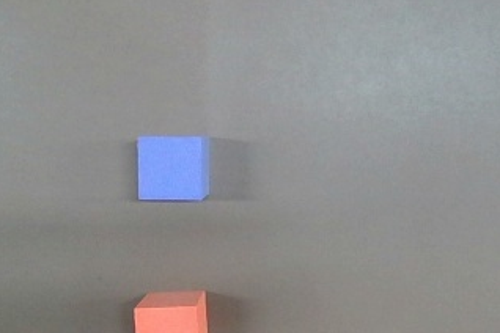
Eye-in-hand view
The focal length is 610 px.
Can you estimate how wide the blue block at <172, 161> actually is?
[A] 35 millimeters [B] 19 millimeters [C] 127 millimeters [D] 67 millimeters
[D]
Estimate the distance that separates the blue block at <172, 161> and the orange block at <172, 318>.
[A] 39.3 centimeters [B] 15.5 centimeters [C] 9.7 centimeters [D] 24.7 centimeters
[B]
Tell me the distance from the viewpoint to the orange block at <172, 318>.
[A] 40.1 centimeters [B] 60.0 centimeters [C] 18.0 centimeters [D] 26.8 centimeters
[B]
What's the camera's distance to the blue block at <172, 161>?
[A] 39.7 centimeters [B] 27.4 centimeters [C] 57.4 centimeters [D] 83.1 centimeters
[C]
